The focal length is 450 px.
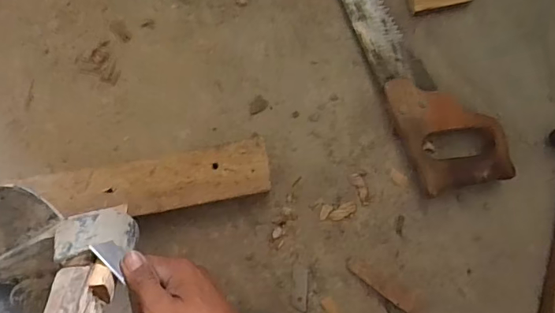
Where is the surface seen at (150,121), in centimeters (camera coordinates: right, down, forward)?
(-14.4, -4.0, 51.1)

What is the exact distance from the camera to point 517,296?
54.2 centimetres

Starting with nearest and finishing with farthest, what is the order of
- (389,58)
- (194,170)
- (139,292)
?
(139,292) → (194,170) → (389,58)

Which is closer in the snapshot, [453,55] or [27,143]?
[27,143]

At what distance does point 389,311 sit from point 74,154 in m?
0.402

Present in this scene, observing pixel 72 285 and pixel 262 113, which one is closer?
pixel 72 285

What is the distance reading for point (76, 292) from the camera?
343 mm

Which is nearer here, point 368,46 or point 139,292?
point 139,292

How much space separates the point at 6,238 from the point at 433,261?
1.471 feet

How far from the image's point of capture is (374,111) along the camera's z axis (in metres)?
0.531

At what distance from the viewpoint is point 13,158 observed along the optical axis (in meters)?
0.496

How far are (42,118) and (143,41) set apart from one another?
0.468 ft

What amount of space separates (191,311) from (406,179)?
0.303 m

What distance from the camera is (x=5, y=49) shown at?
50.0 cm

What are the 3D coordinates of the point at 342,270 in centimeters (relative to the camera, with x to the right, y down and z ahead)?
(7.5, 13.2, 52.0)

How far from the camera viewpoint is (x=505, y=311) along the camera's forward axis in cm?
54.0

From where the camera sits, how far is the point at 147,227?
0.494 m

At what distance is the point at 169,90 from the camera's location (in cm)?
51.5

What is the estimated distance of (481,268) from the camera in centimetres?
53.8

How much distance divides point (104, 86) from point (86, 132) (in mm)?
56

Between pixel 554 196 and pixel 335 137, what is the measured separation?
0.273 m

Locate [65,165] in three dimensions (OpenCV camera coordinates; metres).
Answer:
(-0.237, 0.010, 0.499)

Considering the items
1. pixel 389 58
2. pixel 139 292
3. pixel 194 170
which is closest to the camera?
pixel 139 292
